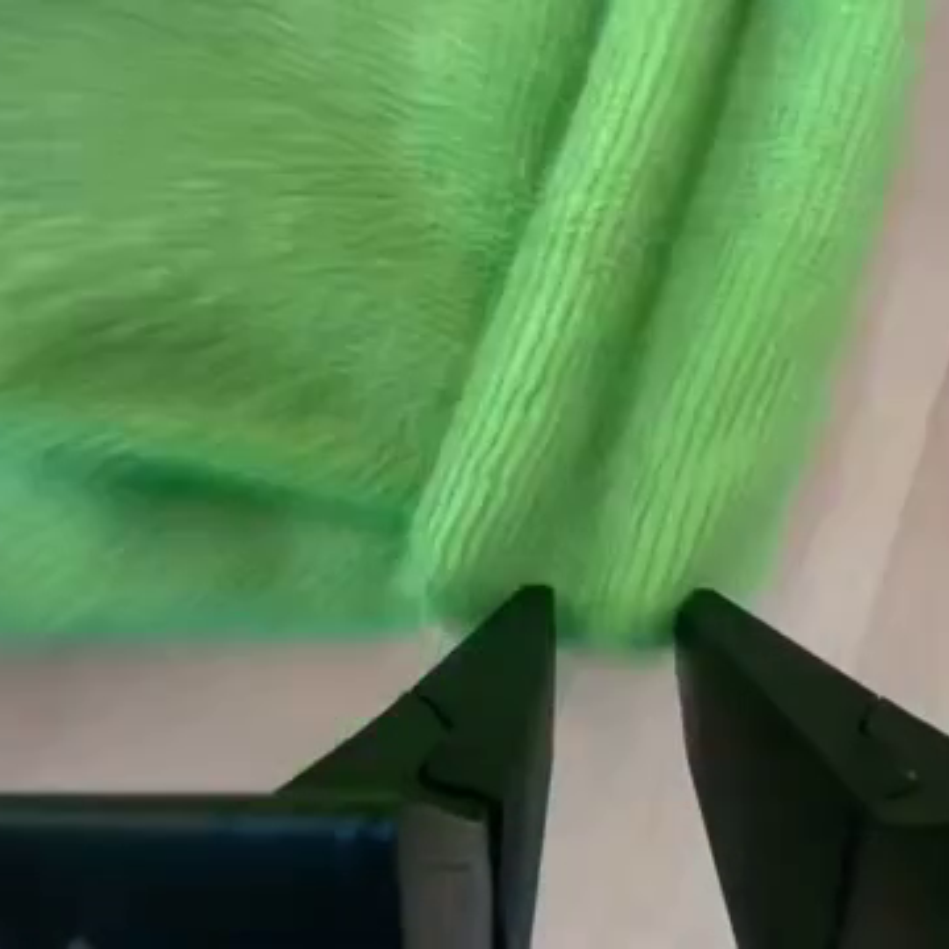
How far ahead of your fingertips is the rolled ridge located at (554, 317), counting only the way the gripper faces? About 1.6 centimetres along the axis.
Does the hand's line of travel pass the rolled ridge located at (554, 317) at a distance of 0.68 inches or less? no
